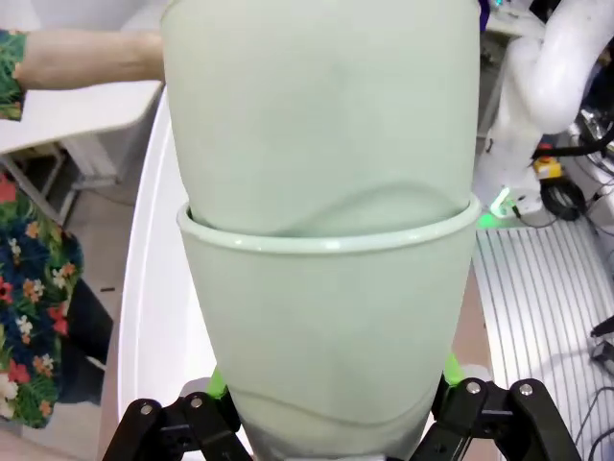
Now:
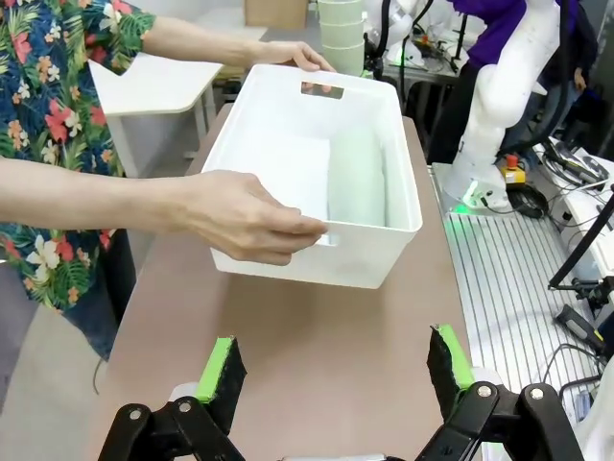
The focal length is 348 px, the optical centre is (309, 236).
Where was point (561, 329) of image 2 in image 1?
[599, 370]
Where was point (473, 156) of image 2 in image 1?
[505, 159]
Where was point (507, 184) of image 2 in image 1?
[541, 182]
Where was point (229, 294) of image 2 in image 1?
hidden
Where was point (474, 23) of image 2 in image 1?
out of view
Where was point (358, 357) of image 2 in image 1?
out of view
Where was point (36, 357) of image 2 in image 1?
hidden
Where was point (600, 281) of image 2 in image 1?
out of view
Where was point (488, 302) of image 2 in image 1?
[522, 348]
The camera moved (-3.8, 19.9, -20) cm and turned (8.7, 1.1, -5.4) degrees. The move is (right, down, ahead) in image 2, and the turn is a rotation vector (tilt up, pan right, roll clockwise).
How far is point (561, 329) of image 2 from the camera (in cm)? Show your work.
Match in image 1: (599, 370)
Lens distortion: too large to triangulate
Estimated depth ≈ 70.0 cm
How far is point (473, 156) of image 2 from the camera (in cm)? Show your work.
Match in image 1: (505, 159)
Lens distortion: too large to triangulate
Estimated depth ≈ 88.4 cm
